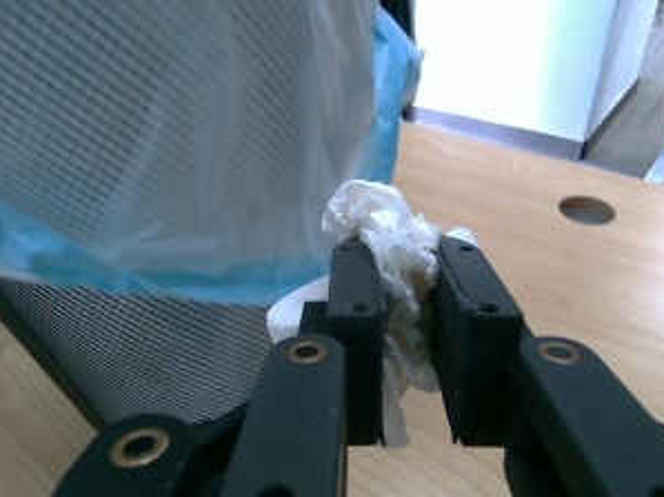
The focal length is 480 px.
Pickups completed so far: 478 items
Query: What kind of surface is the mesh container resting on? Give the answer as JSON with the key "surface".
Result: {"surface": "light wooden tabletop"}
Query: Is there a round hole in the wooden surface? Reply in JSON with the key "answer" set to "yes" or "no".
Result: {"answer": "yes"}
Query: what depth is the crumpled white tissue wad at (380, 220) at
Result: Around 0.114 m.
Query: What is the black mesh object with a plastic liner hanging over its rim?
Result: a waste bin
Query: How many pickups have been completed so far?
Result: 478 items
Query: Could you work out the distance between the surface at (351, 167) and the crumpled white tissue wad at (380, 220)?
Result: Around 0.078 m.
